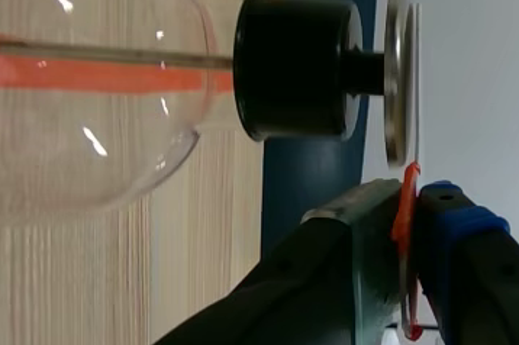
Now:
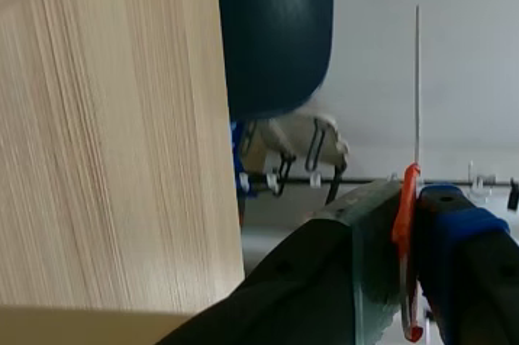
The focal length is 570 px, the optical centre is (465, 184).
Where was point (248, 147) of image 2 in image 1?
hidden
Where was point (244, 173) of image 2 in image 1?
hidden
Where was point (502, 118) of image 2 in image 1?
hidden
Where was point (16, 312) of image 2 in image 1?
out of view
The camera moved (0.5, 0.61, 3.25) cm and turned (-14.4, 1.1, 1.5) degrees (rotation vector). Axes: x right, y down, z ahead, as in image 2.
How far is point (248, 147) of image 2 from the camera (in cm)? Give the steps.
In image 1: hidden, so can't triangulate
Depth ≈ 203.9 cm
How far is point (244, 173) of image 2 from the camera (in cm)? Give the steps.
In image 1: hidden, so can't triangulate
Depth ≈ 185.7 cm
